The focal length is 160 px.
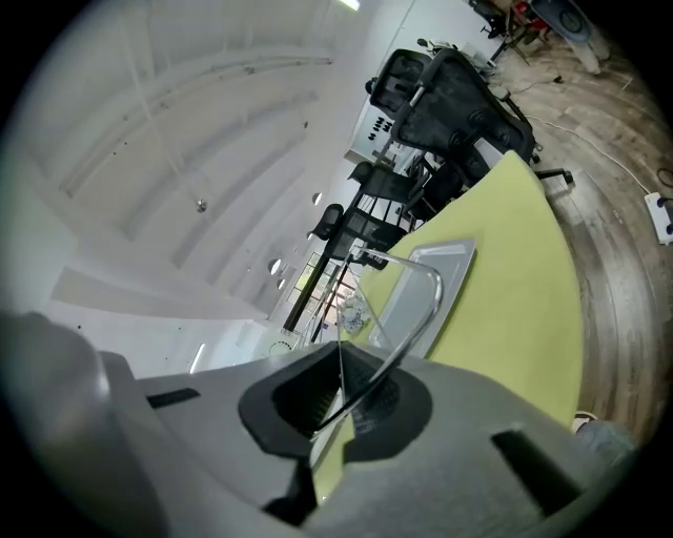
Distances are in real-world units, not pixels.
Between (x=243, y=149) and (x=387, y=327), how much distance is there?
406.8 cm

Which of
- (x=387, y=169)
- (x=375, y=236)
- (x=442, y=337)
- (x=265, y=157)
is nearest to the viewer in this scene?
(x=442, y=337)

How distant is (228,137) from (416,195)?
134.80 inches

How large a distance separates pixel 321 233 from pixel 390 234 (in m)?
0.552

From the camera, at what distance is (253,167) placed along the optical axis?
3252mm

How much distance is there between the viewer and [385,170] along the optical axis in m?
1.447

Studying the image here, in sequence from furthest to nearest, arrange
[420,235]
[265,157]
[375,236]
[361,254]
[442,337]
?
[265,157], [375,236], [361,254], [420,235], [442,337]

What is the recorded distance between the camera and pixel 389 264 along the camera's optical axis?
621 millimetres

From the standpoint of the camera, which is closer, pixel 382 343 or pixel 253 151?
pixel 382 343

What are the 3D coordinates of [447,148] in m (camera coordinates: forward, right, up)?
(0.638, 0.581, 0.626)

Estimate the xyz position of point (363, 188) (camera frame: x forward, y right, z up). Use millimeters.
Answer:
(1367, 224, 706)

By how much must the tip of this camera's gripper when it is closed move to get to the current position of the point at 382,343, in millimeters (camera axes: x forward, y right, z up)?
(276, 120, -150)

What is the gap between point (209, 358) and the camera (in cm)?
378.1

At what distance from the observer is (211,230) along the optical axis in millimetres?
3038

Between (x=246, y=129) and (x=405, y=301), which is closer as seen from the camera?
(x=405, y=301)

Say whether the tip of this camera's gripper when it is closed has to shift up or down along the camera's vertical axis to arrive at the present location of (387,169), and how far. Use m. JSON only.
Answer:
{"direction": "up", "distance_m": 1.041}

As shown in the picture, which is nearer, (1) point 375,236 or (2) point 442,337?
(2) point 442,337

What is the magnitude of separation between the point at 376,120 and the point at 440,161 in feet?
18.414

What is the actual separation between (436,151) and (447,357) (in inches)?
38.40

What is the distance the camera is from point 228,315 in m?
3.156

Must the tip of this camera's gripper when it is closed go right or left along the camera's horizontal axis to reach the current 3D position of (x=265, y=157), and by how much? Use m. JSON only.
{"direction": "left", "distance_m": 1.864}

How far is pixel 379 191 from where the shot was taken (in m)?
1.340

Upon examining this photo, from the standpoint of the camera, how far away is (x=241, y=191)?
3319 mm

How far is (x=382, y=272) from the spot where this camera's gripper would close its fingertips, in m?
0.577

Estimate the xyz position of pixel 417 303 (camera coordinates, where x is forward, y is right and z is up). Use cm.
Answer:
(34.3, 18.4, -8.8)

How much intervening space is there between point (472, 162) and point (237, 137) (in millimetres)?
3745

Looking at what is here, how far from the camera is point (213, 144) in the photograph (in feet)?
6.417
